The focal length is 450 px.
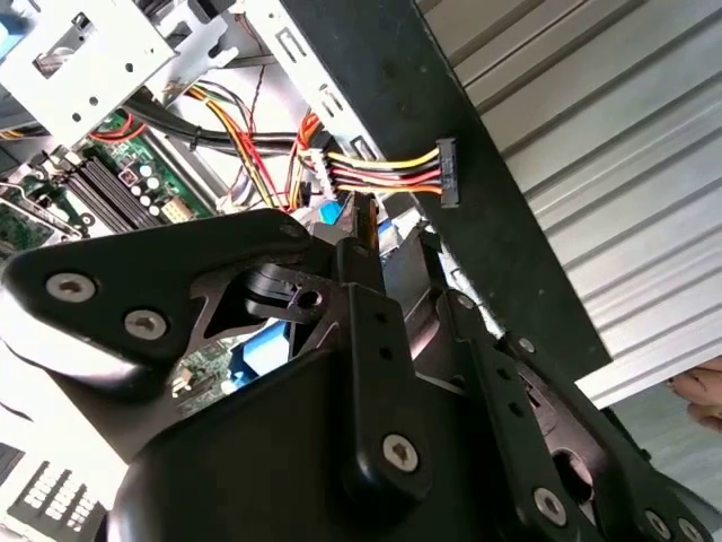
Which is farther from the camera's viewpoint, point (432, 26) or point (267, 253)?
point (432, 26)

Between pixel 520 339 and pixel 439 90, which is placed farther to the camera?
pixel 439 90

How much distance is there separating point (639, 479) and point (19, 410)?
4.48 inches

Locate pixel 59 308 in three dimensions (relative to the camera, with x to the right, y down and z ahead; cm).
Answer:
(-4.4, 0.6, 6.4)

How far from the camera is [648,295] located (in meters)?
0.409

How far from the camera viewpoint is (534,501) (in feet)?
0.220

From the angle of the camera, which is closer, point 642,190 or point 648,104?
point 648,104

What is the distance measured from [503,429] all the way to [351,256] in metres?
0.057

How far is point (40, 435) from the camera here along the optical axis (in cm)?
7.2

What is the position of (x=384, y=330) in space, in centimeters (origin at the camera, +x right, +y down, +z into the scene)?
(0.5, 1.2, 8.9)

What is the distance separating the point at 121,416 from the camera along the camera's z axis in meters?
0.066

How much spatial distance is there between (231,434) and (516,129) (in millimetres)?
335

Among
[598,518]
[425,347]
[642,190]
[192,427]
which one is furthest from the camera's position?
[642,190]

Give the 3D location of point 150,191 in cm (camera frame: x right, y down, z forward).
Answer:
(-16.0, -5.9, 34.0)

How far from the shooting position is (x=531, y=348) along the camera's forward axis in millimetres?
120

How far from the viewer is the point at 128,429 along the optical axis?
6.5 cm

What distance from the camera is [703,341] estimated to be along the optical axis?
434 millimetres

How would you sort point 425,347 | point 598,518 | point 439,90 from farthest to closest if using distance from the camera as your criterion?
1. point 439,90
2. point 425,347
3. point 598,518

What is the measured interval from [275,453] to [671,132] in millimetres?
397

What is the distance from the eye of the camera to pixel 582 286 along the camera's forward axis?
40.6 centimetres

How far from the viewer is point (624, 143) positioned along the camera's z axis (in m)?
0.344

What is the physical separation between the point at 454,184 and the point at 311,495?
0.403ft

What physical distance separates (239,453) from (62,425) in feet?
0.097
